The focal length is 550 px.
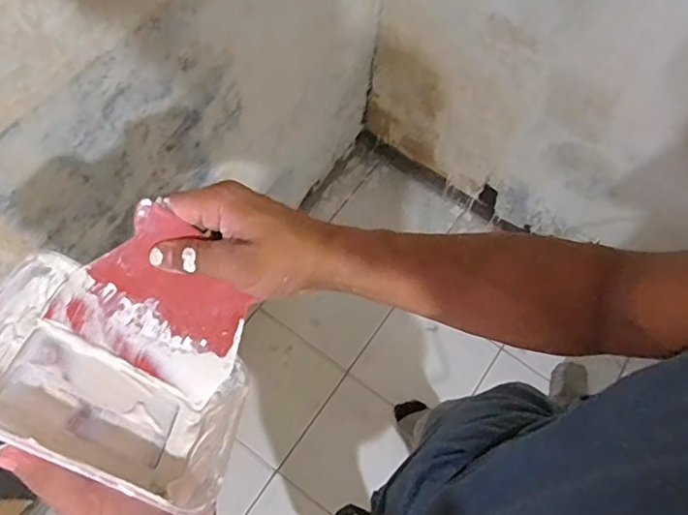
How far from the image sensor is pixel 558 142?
1.220 meters

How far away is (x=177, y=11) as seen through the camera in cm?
71.0

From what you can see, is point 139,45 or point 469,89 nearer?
point 139,45

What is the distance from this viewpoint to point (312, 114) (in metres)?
1.280

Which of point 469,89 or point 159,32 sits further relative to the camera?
point 469,89

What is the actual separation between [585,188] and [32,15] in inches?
44.83

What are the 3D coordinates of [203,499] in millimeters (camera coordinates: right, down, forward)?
(-87, 150, 339)

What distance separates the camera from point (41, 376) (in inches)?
13.54

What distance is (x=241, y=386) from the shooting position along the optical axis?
39.5 centimetres

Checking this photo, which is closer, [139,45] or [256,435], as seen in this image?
[139,45]

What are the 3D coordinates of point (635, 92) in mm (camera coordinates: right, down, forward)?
(535, -303, 1002)

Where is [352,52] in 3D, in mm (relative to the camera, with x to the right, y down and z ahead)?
(19, -483, 1285)

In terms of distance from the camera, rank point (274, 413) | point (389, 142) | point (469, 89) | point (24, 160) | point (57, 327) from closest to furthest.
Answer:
1. point (57, 327)
2. point (24, 160)
3. point (469, 89)
4. point (274, 413)
5. point (389, 142)

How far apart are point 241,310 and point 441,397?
1.124 metres

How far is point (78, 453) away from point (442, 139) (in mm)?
1262

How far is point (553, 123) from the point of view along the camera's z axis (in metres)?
1.188

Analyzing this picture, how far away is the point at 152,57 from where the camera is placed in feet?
2.374

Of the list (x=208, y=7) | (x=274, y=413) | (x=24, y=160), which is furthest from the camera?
(x=274, y=413)

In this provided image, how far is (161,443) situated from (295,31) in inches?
34.35

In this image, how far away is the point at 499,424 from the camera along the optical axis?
0.529m

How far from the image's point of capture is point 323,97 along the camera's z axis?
1282 mm

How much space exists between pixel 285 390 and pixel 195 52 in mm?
904

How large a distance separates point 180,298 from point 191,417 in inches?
3.51
